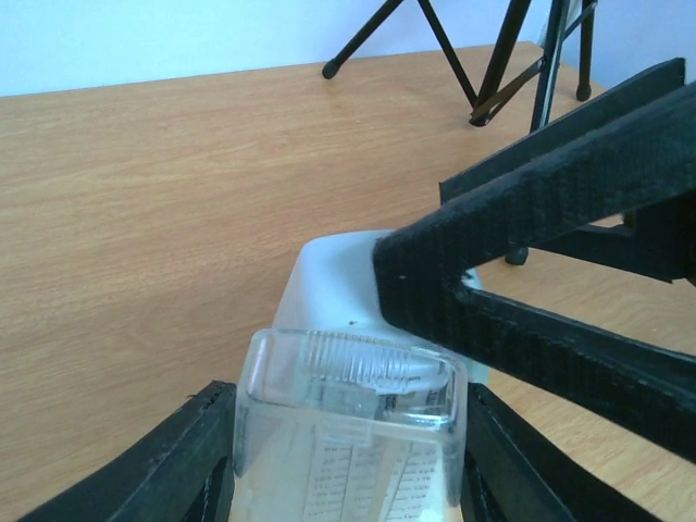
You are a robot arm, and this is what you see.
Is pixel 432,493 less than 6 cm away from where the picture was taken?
No.
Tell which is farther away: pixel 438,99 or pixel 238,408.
Pixel 438,99.
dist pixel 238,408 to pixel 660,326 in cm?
37.0 cm.
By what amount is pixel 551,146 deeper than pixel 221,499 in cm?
5.1 cm.
